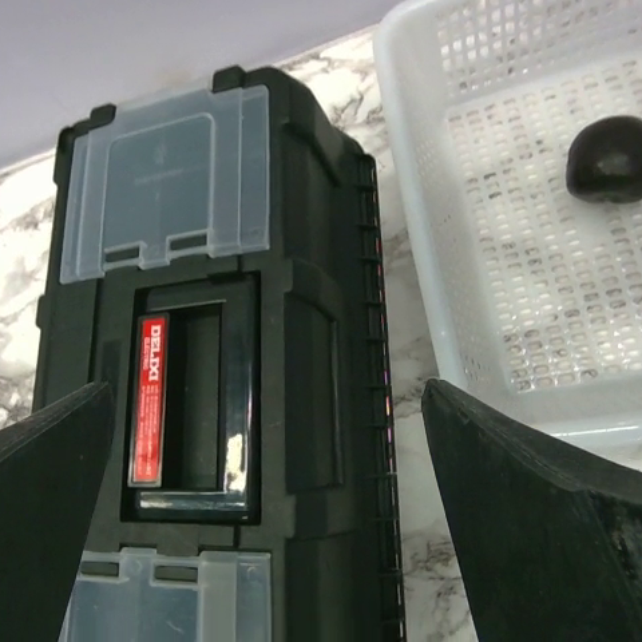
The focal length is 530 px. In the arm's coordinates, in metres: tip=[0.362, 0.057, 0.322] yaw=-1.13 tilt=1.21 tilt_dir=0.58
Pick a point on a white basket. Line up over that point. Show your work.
White basket: at (420, 241)
Where the gripper would land: (392, 447)
Offset right in the image ≈ 0.029 m
Offset up in the image ≈ 0.134 m
Image right, in the arm's axes = (cos(yaw), sin(yaw)) = (cos(-1.13), sin(-1.13)) = (0.427, -0.904)
Image up, in the arm's axes = (-sin(yaw), cos(yaw)) = (0.904, 0.427)
Move = offset right × image right + offset up × image up = 0.029 × (0.427, -0.904) + 0.134 × (0.904, 0.427) = (0.134, 0.031) m
New position = tip + move = (0.362, 0.057) + (0.134, 0.031) = (0.496, 0.088) m
Distance to move = √(0.134² + 0.031²) = 0.138 m
Lined up already (within 0.02 m)? 0.138 ≥ 0.02, so no
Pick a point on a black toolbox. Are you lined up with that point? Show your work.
Black toolbox: at (218, 348)
Where the gripper would land: (392, 447)
Offset right in the image ≈ -0.072 m
Offset up in the image ≈ 0.047 m
Image right, in the arm's axes = (cos(yaw), sin(yaw)) = (cos(-1.13), sin(-1.13)) = (0.427, -0.904)
Image up, in the arm's axes = (-sin(yaw), cos(yaw)) = (0.904, 0.427)
Move = offset right × image right + offset up × image up = -0.072 × (0.427, -0.904) + 0.047 × (0.904, 0.427) = (0.012, 0.085) m
New position = tip + move = (0.362, 0.057) + (0.012, 0.085) = (0.374, 0.142) m
Distance to move = √(0.012² + 0.085²) = 0.086 m
Lined up (within 0.02 m)? 0.086 ≥ 0.02, so no
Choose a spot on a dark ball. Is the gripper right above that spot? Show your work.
Dark ball: at (613, 158)
Where the gripper would land: (392, 447)
Offset right in the image ≈ 0.160 m
Offset up in the image ≈ 0.192 m
Image right, in the arm's axes = (cos(yaw), sin(yaw)) = (cos(-1.13), sin(-1.13)) = (0.427, -0.904)
Image up, in the arm's axes = (-sin(yaw), cos(yaw)) = (0.904, 0.427)
Move = offset right × image right + offset up × image up = 0.160 × (0.427, -0.904) + 0.192 × (0.904, 0.427) = (0.242, -0.063) m
New position = tip + move = (0.362, 0.057) + (0.242, -0.063) = (0.604, -0.006) m
Distance to move = √(0.242² + (-0.063)²) = 0.250 m
Lined up (within 0.02 m)? 0.250 ≥ 0.02, so no
